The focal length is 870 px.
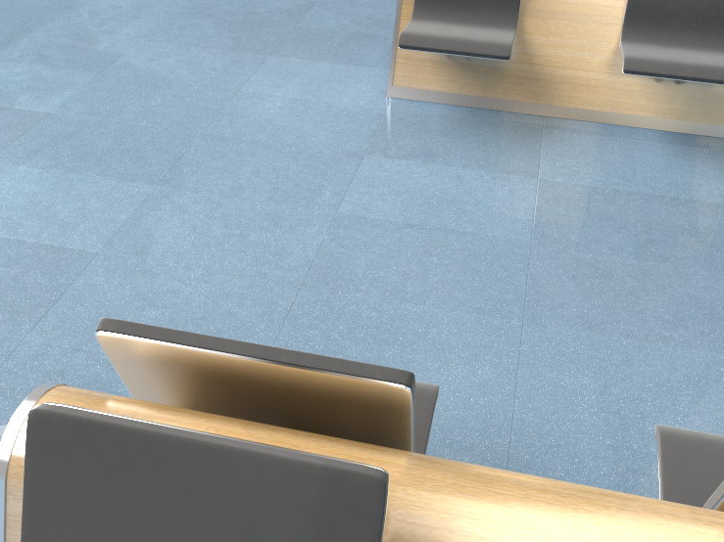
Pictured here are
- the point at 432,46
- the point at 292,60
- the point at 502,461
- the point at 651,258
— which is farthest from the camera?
the point at 292,60

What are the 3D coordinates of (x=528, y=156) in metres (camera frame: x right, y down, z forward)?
(0.72, -0.50, 3.76)

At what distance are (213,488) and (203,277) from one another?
1.86m

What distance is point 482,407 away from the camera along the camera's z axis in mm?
2480

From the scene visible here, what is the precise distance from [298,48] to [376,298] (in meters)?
2.30

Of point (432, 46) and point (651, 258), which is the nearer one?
point (651, 258)

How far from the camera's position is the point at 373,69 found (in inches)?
177

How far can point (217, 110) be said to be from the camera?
13.2ft

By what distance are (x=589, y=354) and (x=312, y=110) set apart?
1.96 meters

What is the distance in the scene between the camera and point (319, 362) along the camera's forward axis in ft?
4.16

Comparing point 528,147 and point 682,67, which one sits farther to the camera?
point 528,147

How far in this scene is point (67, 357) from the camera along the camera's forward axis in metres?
2.59

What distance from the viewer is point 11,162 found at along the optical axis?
3.55 meters

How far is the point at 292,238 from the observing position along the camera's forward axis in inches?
124

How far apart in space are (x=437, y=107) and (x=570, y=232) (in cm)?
117

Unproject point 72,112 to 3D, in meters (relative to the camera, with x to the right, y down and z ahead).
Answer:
(-1.33, -0.73, 3.96)

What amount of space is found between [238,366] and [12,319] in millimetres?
1689

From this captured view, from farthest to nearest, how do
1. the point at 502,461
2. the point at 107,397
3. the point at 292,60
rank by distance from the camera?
the point at 292,60, the point at 502,461, the point at 107,397

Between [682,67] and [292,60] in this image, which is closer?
[682,67]

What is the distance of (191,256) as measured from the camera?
3.04m

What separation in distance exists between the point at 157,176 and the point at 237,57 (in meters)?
1.34

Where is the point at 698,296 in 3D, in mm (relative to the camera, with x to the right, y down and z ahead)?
(1137, 87, 2956)

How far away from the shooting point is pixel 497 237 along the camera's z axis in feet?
10.6
